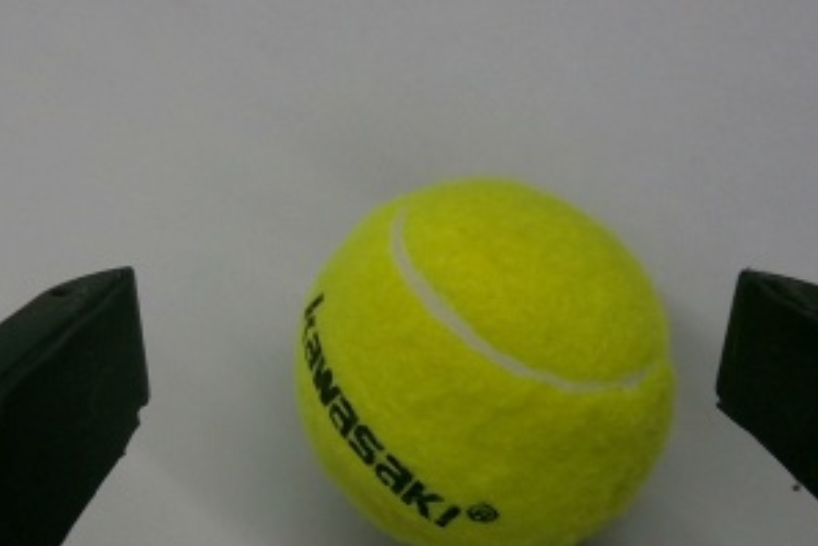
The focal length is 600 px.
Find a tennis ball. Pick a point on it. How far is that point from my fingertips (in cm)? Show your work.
Where the fingertips would meet: pixel (427, 286), depth ≈ 11.2 cm
Tennis ball: pixel (484, 369), depth ≈ 8.5 cm
Forward = object depth − fingertip depth = 8.5 − 11.2 = -2.7 cm
Right of the fingertips ≈ 0.6 cm
Down from the fingertips ≈ 1.0 cm
Distance = √(forward² + right² + down²) = √((-2.7)² + 0.6² + 1.0²) = 2.9 cm
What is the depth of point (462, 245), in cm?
9.3
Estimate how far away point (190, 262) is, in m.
0.17
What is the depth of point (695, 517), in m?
0.13
